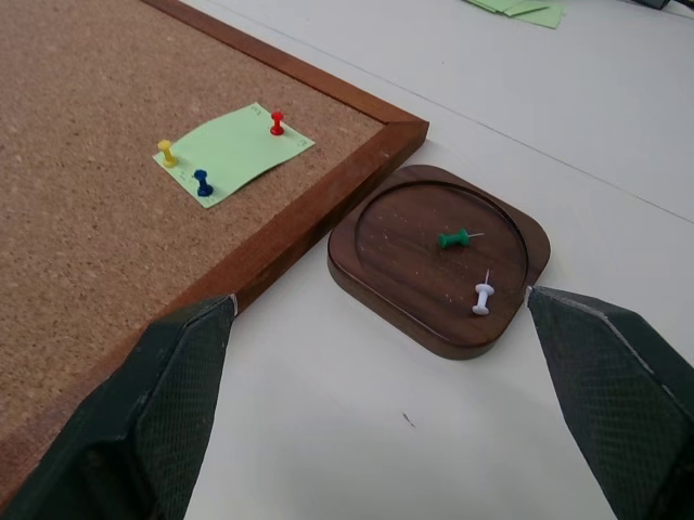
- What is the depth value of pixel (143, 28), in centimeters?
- 30.2 centimeters
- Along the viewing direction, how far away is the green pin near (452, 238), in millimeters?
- 202 millimeters
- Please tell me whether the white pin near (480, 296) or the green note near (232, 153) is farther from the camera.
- the green note
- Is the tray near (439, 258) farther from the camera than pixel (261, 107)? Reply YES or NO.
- NO
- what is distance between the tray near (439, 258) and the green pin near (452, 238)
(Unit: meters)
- 0.012 meters
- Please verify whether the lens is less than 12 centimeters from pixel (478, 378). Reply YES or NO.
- NO
